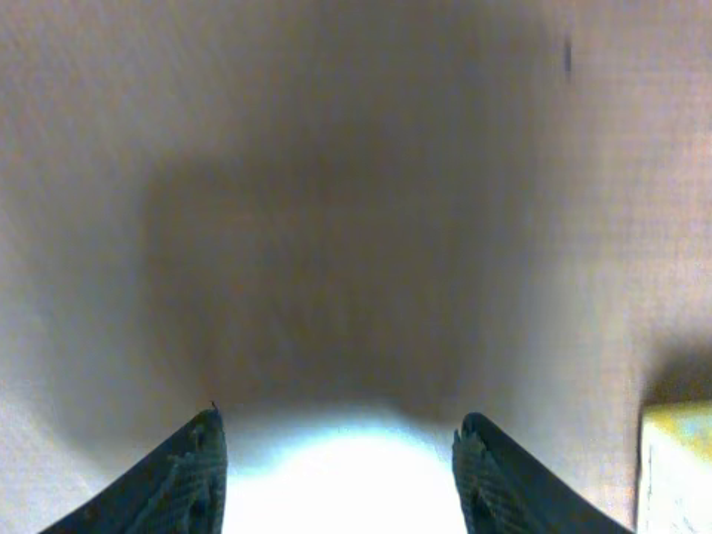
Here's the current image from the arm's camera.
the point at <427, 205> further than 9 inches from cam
no
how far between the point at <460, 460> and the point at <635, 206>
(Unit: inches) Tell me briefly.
roughly 2.5 inches
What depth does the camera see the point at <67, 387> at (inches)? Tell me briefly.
The point at <67, 387> sits about 3.8 inches away.
